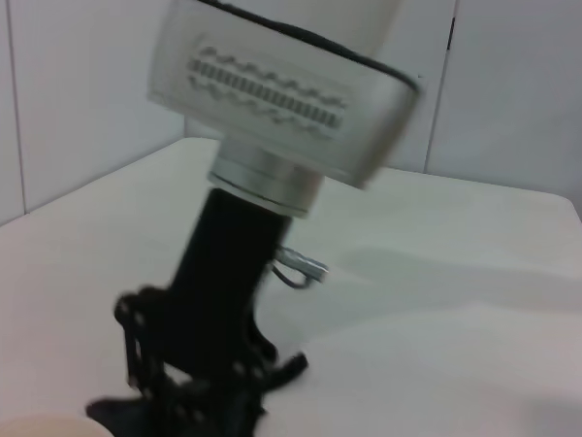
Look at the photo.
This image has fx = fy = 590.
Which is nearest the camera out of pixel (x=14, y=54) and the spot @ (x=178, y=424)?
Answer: I'd say the spot @ (x=178, y=424).
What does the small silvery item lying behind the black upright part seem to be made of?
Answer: Shiny metal
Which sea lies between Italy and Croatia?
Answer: The Adriatic Sea
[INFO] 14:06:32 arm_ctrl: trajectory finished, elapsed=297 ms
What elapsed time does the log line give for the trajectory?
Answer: 297 ms
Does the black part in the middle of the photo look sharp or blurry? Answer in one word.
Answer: Blurry
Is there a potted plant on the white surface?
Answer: No, there is no potted plant on it.
